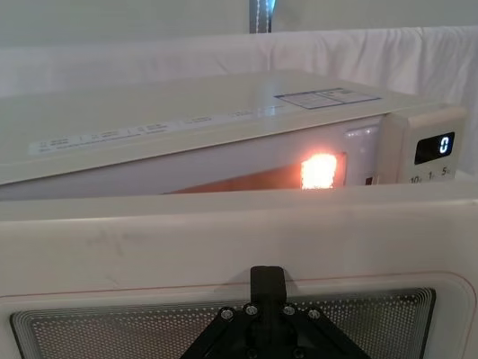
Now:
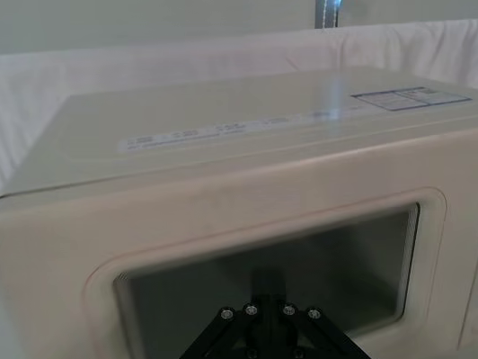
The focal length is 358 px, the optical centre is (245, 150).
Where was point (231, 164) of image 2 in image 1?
[146, 162]
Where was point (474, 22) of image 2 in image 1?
[392, 31]
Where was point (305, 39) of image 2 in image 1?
[236, 43]
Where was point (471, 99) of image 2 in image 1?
[381, 98]
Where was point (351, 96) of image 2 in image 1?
[274, 97]
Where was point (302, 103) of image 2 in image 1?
[227, 104]
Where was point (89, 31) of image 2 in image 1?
[11, 33]
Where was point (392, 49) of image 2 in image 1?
[319, 54]
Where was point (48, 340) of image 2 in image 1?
out of view
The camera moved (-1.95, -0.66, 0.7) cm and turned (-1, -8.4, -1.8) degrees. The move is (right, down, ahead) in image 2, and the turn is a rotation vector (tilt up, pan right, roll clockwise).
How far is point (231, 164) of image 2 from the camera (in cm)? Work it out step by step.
Same point in image 1: (146, 162)
Lens distortion: small
Corrected for the turn = (146, 162) rotated by (1, 8.4, 1.8) degrees = (200, 153)
Shift in x = 200 - 231 = -31 px
Pixels from centre = 200 - 245 = -45 px
Depth = (focal length × move right - pixels from centre × move ahead) / shift = (358 × (-1.95) - (-45) × 0.7) / (-31) = (-698.1 - (-31.5)) / (-31) = -666.6 / (-31) = 21.5 cm
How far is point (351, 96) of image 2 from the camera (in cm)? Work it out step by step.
Same point in image 1: (274, 97)
Lens distortion: small
Corrected for the turn = (274, 97) rotated by (1, 8.4, 1.8) degrees = (330, 91)
Shift in x = 330 - 351 = -21 px
Pixels from centre = 330 - 245 = 85 px
Depth = (focal length × move right - pixels from centre × move ahead) / shift = (358 × (-1.95) - 85 × 0.7) / (-21) = (-698.1 - 59.5) / (-21) = -757.6 / (-21) = 36.1 cm
